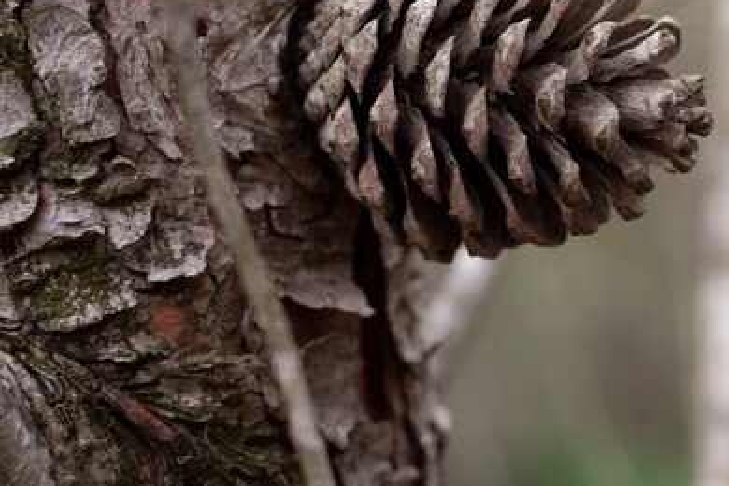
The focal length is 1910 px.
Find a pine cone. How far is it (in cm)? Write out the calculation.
Position in the image: (496, 94)
Edge pixels: (301, 60), (709, 128)
Apparent size = sqrt((709 - 301)^2 + (128 - 60)^2) = 414 px
Actual size: about 6.7 cm
Depth = focal length * actual size / apparent size = 1910 * 6.7 / 414 = 30.9 cm
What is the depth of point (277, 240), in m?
0.329
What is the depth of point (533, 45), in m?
0.307
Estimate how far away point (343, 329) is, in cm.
33.8
